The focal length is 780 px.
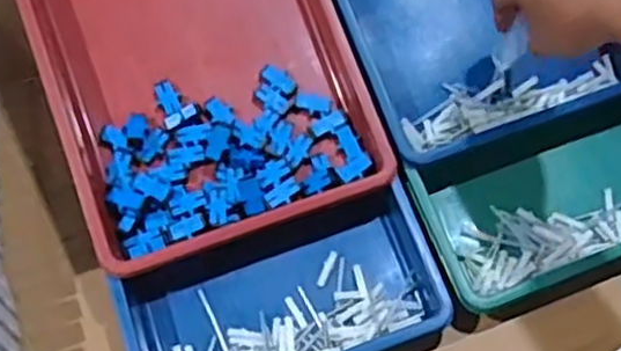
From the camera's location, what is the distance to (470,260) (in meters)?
0.623

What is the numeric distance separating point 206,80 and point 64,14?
0.126m

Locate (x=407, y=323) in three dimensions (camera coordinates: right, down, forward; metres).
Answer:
(0.076, 0.116, 0.602)

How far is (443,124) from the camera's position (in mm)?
653

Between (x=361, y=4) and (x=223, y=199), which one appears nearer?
(x=223, y=199)

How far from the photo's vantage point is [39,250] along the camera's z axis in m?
0.697

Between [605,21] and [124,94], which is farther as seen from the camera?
[124,94]

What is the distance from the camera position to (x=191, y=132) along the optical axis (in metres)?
0.649

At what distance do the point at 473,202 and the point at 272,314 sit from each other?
0.189 metres

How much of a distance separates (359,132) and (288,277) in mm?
131

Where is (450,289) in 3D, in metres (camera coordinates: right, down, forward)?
(0.109, 0.088, 0.596)

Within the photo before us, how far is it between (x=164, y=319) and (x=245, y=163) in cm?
13.6

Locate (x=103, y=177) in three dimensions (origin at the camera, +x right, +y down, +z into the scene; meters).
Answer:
(-0.159, 0.002, 0.632)

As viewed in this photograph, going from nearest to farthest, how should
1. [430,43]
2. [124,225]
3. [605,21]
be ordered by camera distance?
[605,21], [124,225], [430,43]

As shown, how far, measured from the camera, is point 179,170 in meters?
0.643

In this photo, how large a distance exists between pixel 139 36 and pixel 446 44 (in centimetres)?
26.0

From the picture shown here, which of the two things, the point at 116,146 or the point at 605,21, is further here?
the point at 116,146

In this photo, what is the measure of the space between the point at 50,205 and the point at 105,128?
0.119 metres

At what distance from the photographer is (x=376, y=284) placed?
62.0 centimetres

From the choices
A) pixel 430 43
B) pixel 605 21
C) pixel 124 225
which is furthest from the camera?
pixel 430 43

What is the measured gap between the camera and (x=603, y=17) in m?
0.449

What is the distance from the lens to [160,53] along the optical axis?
675mm

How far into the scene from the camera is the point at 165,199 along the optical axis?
2.074 feet
